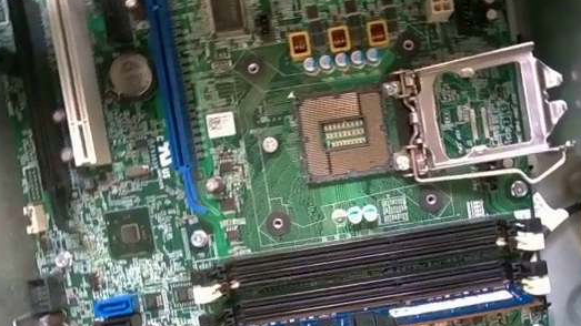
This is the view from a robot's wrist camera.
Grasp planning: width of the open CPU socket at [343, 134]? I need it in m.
The physical width of the open CPU socket at [343, 134] comes out to 0.040m.
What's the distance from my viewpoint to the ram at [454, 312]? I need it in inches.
The distance between the lens and the ram at [454, 312] is 7.3in.
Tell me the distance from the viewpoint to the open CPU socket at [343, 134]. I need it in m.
Relative to the camera, the open CPU socket at [343, 134] sits at a depth of 0.211m.
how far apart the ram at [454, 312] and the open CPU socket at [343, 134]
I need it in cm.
The open CPU socket at [343, 134] lies at a distance from the ram at [454, 312] of about 9.5cm.
